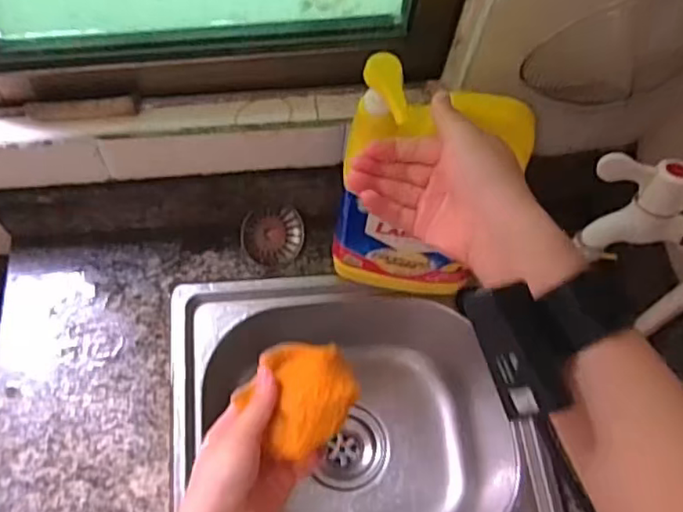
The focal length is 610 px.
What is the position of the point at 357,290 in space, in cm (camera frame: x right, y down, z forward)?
(1.6, 4.2, 71.3)

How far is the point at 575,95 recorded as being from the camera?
0.551 metres

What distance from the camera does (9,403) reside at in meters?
0.611

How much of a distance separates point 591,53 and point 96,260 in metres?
0.545

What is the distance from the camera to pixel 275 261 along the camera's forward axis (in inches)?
27.83

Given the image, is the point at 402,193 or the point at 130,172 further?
the point at 130,172

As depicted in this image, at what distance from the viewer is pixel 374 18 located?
0.624 meters

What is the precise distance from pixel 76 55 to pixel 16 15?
0.061 m

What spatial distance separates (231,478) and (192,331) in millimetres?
307

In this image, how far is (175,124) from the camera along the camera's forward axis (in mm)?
615

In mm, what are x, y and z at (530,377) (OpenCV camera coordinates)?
(94, 63, 318)

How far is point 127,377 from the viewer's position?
637mm

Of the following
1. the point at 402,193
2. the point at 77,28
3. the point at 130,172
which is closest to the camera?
the point at 402,193

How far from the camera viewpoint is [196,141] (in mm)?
616

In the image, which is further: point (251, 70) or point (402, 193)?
point (251, 70)

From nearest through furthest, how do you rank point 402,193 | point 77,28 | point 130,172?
point 402,193 < point 77,28 < point 130,172

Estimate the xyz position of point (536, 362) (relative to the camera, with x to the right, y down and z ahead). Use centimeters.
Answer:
(9.8, 5.6, 32.2)

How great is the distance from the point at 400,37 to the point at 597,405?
42.0 centimetres

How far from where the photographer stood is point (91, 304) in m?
0.673

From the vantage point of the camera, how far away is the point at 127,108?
1.992 feet

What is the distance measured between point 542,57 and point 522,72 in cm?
2.2

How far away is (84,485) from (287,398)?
29.0 centimetres
